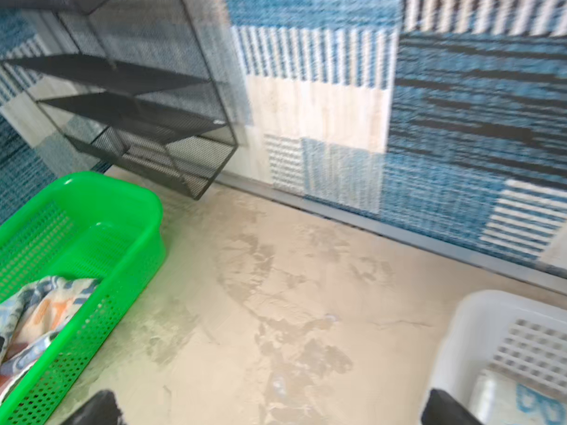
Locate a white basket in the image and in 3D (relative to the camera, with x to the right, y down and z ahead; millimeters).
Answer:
(507, 316), at (204, 90, 292)

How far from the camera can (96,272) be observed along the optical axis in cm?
52.8

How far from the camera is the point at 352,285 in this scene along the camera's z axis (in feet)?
1.431

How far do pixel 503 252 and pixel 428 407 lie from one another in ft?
1.431

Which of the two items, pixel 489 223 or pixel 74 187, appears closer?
pixel 489 223

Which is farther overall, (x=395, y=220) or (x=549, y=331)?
(x=395, y=220)

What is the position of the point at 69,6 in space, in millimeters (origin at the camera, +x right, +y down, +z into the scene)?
(-202, -180, 299)

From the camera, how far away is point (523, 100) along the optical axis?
0.323 meters

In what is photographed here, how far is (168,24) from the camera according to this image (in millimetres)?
470

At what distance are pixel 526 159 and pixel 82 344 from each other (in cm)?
56.6

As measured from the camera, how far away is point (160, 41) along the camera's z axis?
495 mm

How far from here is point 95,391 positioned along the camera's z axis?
0.400 m

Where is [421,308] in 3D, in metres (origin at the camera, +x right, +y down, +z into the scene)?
(0.175, 0.115, 0.403)

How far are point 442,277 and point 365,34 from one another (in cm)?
29.6

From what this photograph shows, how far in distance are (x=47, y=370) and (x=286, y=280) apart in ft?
1.024

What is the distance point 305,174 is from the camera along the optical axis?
543 mm

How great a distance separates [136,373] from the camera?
1.330ft

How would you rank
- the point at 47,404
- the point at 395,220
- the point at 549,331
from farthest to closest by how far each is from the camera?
the point at 395,220
the point at 47,404
the point at 549,331
